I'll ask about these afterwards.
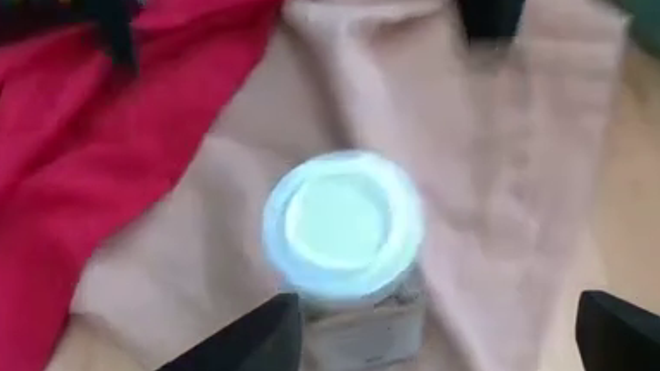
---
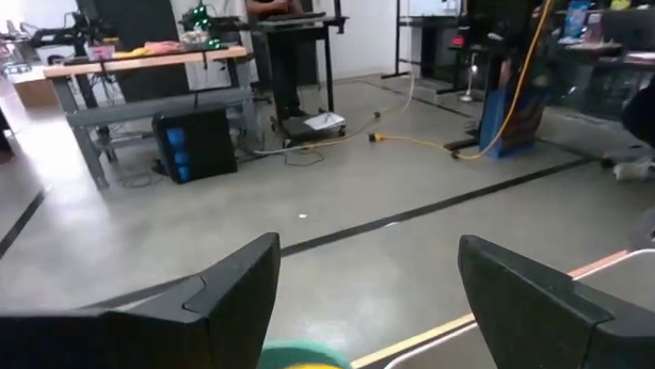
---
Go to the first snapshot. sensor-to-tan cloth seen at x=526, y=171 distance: 0.264 m
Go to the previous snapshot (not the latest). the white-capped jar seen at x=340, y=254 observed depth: 0.148 m
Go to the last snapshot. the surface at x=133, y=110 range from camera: 2.494 m
